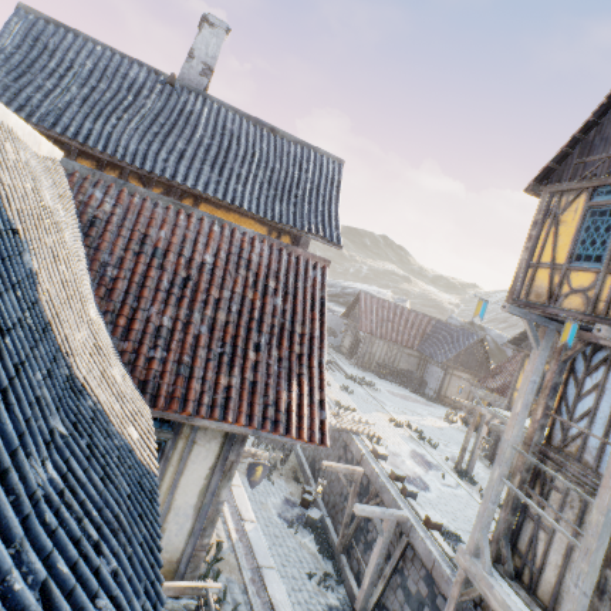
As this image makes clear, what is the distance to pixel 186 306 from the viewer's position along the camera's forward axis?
788cm

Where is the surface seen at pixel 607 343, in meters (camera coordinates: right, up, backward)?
(6.60, -0.78, -10.00)

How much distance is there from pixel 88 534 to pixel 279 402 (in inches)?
207

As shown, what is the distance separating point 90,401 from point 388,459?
16.9 meters

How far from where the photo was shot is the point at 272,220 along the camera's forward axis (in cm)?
1235

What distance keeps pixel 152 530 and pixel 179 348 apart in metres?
3.77

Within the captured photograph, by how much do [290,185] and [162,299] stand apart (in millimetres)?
7168

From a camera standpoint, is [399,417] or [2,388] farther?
[399,417]

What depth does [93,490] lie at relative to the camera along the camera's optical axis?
9.89ft

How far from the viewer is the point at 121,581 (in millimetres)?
2792

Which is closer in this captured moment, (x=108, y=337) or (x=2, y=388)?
(x=2, y=388)

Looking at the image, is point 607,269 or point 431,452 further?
point 431,452

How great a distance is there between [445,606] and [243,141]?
1354cm

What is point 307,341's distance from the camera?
8837 mm

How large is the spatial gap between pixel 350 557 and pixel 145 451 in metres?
13.9

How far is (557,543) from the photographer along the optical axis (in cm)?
1042

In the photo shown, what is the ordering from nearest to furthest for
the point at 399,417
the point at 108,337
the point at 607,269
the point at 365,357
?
the point at 108,337
the point at 607,269
the point at 399,417
the point at 365,357

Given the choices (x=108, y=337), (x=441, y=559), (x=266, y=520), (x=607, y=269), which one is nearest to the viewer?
(x=108, y=337)

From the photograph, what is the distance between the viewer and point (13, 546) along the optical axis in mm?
1889

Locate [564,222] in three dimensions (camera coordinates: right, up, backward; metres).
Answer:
(5.88, 1.91, -10.03)

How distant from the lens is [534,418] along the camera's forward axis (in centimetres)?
1141

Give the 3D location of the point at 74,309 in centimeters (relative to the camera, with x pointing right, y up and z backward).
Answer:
(-248, -1, -497)

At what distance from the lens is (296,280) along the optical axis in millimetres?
9348
